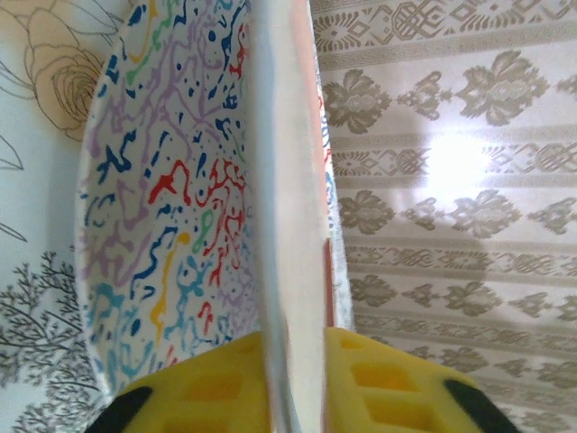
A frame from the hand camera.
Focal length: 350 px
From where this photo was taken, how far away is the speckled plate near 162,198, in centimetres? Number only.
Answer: 12.6
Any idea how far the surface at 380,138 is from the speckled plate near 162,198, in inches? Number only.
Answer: 12.1
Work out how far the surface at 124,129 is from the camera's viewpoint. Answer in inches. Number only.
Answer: 4.2
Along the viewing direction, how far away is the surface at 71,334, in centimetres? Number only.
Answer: 10.1
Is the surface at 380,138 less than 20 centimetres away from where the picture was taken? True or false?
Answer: False.
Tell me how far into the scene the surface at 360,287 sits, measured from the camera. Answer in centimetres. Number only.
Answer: 52.8
